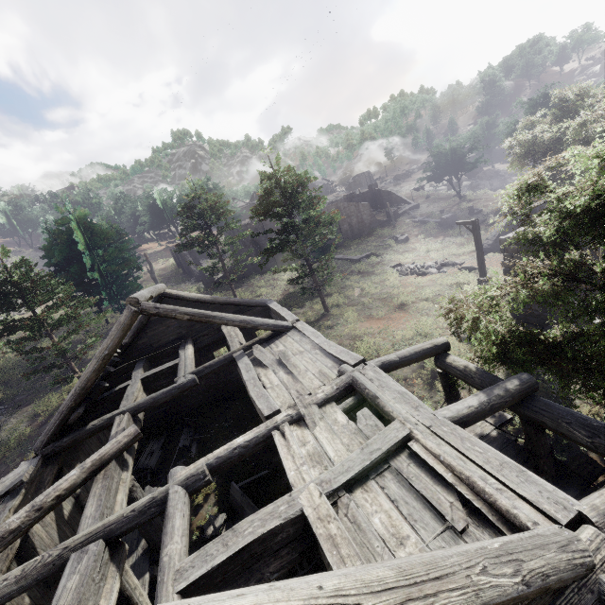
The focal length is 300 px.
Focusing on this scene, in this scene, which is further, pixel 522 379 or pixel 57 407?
pixel 57 407

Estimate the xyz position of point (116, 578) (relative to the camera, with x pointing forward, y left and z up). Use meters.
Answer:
(5.26, 3.23, -4.79)

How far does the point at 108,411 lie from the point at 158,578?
8943 mm

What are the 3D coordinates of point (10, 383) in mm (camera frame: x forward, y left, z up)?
(24016, 23153, -6417)

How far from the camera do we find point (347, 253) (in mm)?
39281

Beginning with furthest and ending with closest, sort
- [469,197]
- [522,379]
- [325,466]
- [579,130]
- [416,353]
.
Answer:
[469,197] > [579,130] > [416,353] > [522,379] > [325,466]

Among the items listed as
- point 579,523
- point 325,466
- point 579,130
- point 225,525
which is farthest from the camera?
point 579,130

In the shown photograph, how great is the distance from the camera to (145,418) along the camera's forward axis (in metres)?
14.8

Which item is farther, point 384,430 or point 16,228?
point 16,228

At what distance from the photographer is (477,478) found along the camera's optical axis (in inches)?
165

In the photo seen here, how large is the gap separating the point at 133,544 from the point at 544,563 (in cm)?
1027

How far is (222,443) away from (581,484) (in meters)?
11.9

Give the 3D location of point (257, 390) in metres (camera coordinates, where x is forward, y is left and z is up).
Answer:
(8.11, 1.20, -2.37)

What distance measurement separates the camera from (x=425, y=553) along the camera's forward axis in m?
2.58

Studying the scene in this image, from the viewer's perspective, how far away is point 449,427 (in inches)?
201

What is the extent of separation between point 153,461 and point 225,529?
5.17 m

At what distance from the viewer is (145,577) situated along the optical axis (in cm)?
768

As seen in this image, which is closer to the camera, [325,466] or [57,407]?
[325,466]

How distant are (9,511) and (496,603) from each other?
10035mm

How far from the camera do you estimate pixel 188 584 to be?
4.16 m

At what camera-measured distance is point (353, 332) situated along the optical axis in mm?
18109

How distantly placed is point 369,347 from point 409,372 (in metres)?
2.47

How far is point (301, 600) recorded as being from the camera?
193 centimetres
